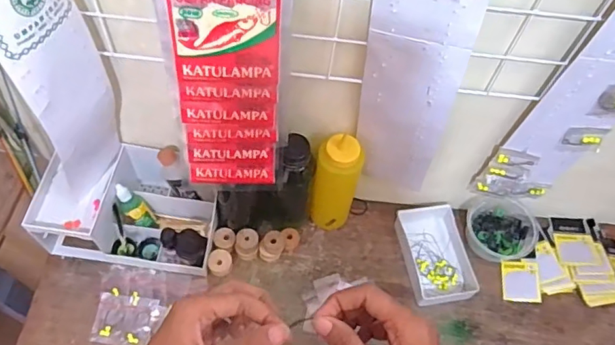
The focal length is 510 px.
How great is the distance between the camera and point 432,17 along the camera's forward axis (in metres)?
0.458

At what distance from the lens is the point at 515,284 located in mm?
743

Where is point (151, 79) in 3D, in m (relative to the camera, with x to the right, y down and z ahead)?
(-0.214, -0.128, 0.705)

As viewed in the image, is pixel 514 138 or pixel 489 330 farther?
pixel 489 330

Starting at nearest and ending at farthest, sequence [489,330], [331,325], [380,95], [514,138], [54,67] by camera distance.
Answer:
1. [331,325]
2. [54,67]
3. [380,95]
4. [514,138]
5. [489,330]

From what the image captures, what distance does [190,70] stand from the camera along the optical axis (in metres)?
0.495

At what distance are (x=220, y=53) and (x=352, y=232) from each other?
393 millimetres

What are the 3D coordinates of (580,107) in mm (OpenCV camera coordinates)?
(292, -70, 549)

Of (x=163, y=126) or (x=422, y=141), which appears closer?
(x=422, y=141)

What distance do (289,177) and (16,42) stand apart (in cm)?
33.6

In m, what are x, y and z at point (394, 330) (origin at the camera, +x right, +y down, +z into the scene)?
(0.061, 0.112, 0.362)

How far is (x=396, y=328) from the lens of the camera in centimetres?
36.1

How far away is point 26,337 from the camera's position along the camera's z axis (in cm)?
66.8

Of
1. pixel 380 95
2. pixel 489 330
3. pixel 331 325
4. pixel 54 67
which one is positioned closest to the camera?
pixel 331 325

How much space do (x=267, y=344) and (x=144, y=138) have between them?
458 mm

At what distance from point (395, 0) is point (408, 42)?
4.8 centimetres

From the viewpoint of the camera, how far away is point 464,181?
2.439ft

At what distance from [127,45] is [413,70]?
31.0cm

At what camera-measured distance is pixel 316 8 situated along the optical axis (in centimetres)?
49.3

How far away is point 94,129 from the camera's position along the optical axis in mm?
597

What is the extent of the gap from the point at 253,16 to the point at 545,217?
585 millimetres

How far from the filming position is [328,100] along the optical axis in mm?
618
